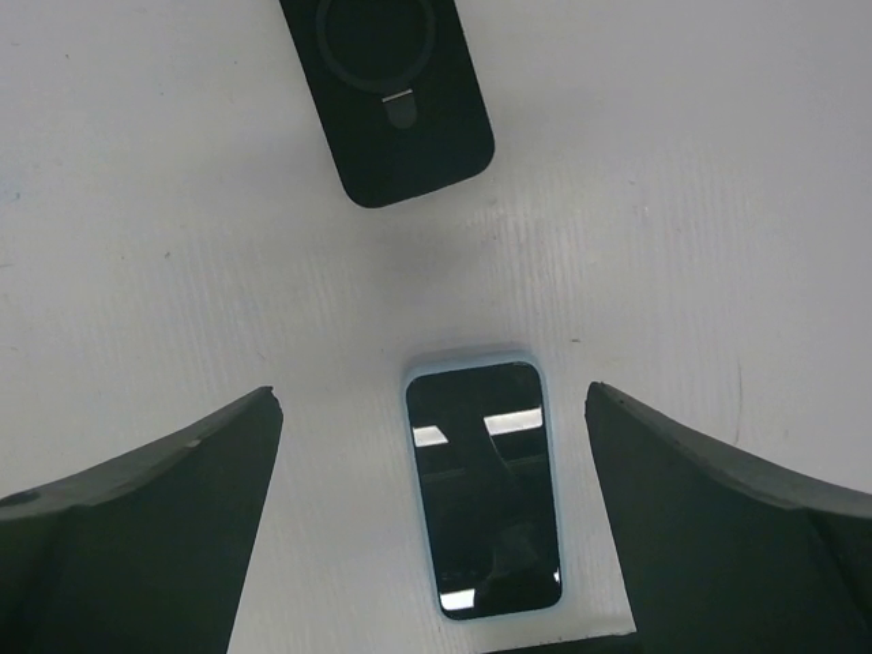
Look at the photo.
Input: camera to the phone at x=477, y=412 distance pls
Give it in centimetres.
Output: 27.2 cm
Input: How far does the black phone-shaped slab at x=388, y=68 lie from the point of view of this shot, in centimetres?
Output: 24.3 cm
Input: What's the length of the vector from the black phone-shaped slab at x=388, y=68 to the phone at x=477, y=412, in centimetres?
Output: 17.0 cm
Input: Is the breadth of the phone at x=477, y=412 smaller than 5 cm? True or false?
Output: False
